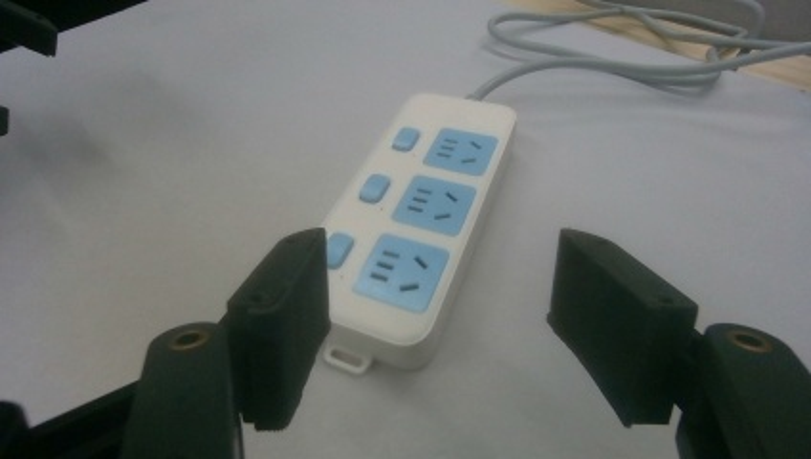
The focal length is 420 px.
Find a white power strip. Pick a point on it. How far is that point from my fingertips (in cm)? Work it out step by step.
Where the fingertips would meet: at (437, 253), depth ~ 11.2 cm
White power strip: at (404, 222), depth ~ 20.1 cm
Forward = object depth - fingertip depth = 20.1 - 11.2 = 8.9 cm
Right of the fingertips ~ -0.9 cm
Down from the fingertips ~ -1.0 cm
Total distance = sqrt(forward**2 + right**2 + down**2) = sqrt(8.9**2 + (-0.9)**2 + (-1.0)**2) = 9.0 cm
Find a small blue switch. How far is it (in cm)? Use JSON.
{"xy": [406, 138], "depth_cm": 23.9}
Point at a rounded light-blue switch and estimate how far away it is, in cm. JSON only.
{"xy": [375, 186], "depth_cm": 21.6}
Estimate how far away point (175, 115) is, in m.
0.32
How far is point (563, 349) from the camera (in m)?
0.19
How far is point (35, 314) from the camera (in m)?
0.22
